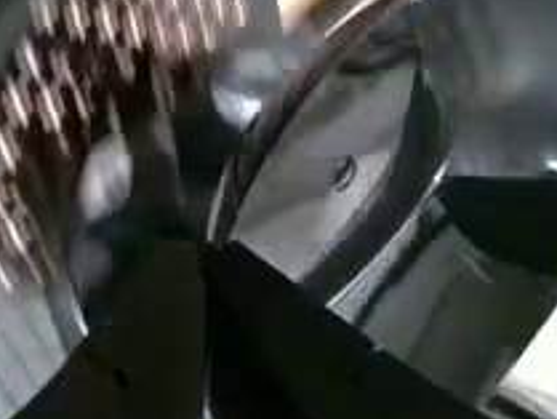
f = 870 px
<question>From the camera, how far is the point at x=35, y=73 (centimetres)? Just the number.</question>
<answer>19.5</answer>
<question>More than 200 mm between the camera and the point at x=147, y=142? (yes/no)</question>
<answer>Yes</answer>
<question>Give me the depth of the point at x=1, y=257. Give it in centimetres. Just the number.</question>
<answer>21.0</answer>
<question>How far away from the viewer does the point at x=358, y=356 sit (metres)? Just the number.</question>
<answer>0.077</answer>
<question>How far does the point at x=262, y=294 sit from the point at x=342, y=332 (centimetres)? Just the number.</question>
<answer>1.1</answer>
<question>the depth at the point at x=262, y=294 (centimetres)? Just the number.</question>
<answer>8.9</answer>
